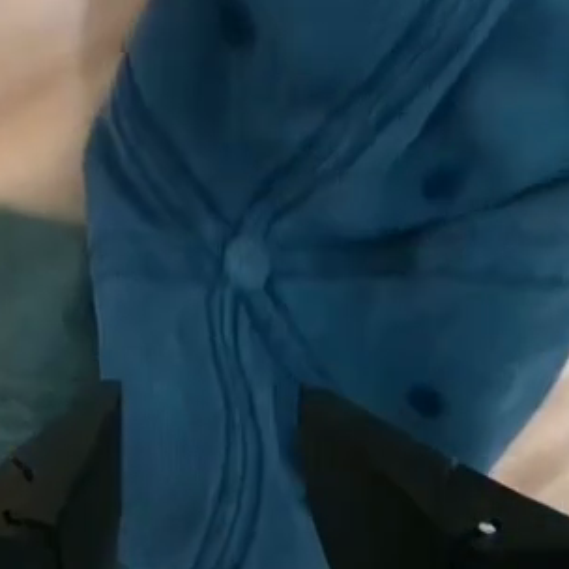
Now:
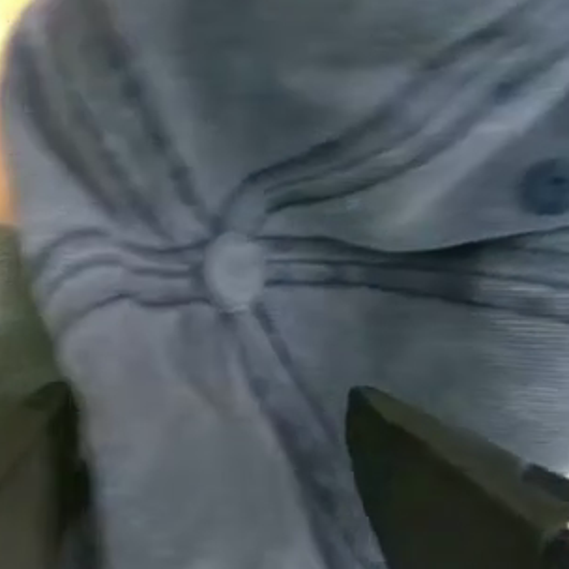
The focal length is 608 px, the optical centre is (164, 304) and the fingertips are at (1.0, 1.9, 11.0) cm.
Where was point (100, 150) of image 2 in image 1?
[148, 180]
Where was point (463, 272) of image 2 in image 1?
[412, 253]
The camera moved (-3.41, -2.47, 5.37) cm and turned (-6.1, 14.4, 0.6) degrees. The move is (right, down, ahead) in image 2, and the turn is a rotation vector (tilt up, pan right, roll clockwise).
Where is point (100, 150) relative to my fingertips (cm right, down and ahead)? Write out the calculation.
Same point in image 1: (148, 180)
Lens distortion: small
Corrected for the turn = (148, 180) rotated by (6.1, -14.4, -0.6) degrees = (-14, 105)
Shift in x = -14 - 100 = -114 px
Pixels from centre = -14 - 164 = -178 px
Depth = (focal length · move right - pixels from centre · move ahead) / shift = (608 · (-3.41) - (-178) · 5.37) / (-114) = (-2073.28 - (-955.86)) / (-114) = -1117.42 / (-114) = 9.8 cm
Right of the camera = (x - centre x) · depth / focal length = (100 - 164) · 9.8 / 608 = -1.0 cm
Down from the camera = (y - centre y) · depth / focal length = (150 - 304) · 9.8 / 608 = -2.5 cm
From the fingertips = (right, down, depth) - fingertips = (-1.0, -2.5, 9.8) - (1.0, 1.9, 11.0) = (-2.0, -4.4, -1.2) cm
Would the fingertips close on that exact spot? no
